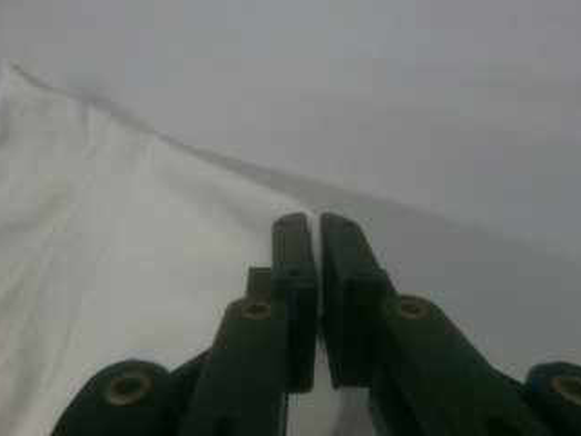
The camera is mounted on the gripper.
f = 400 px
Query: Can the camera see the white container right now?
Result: no
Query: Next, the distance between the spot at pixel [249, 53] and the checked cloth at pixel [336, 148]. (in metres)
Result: not in the image
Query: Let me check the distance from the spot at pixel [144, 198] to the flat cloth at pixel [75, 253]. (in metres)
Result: about 0.040 m
